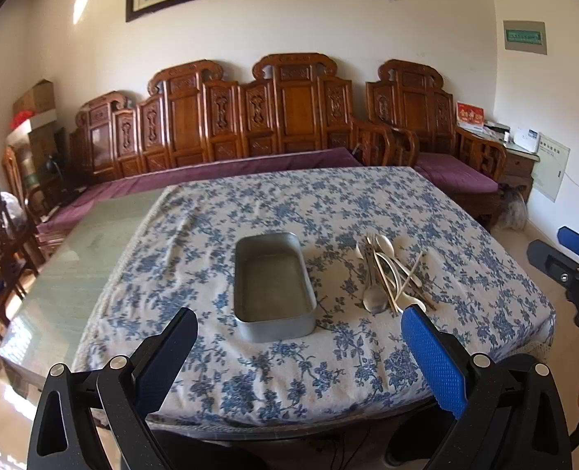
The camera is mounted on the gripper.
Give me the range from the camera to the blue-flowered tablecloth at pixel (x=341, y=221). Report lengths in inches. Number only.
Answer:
24.8
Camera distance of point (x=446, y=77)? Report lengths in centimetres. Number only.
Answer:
133.4
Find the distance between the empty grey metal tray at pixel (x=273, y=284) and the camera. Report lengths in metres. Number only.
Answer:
0.461
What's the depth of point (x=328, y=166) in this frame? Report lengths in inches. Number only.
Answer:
49.7
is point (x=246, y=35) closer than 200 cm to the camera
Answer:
Yes.
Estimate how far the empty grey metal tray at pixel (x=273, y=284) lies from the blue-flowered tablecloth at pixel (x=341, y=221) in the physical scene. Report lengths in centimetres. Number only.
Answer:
26.6
